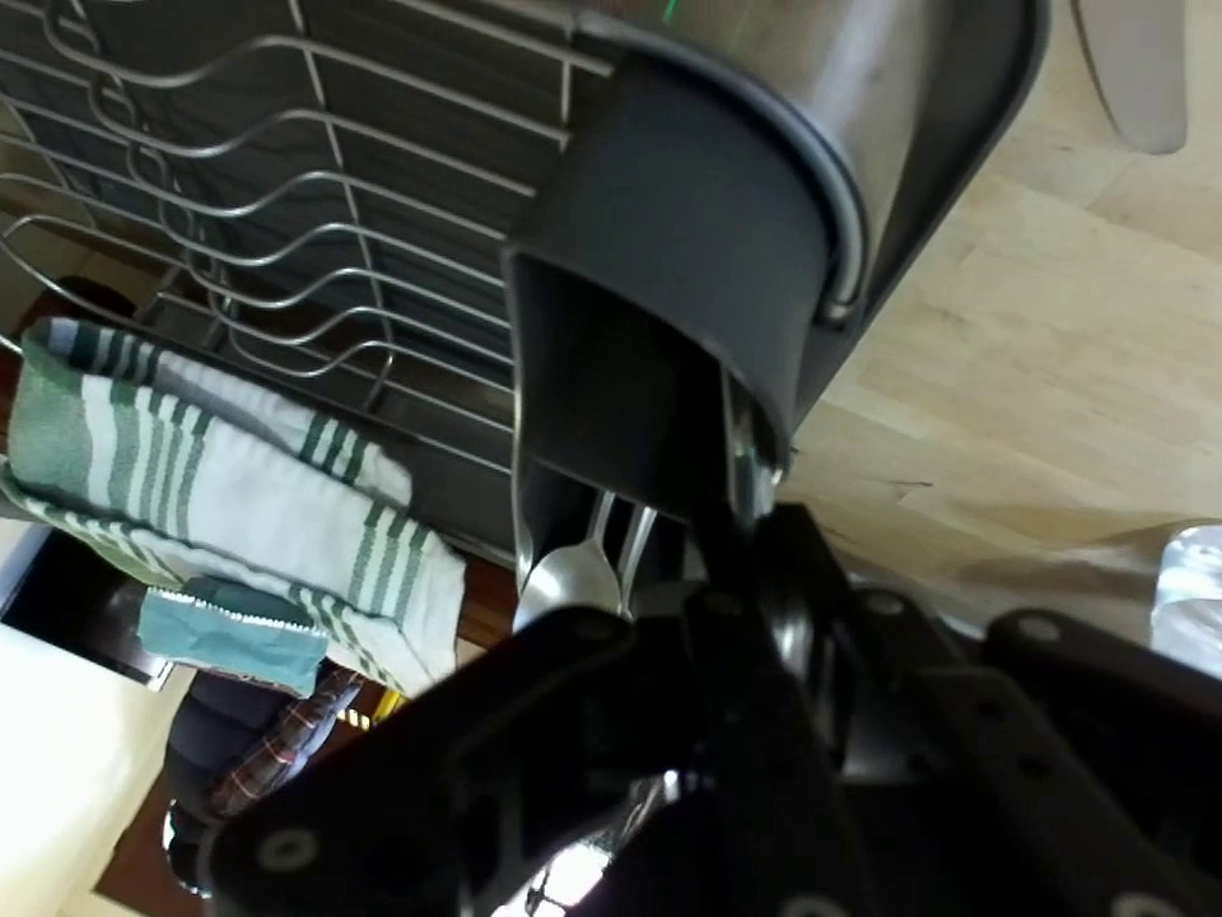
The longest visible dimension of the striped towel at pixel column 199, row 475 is 23 cm.
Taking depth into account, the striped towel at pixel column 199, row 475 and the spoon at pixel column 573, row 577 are 22 cm apart.
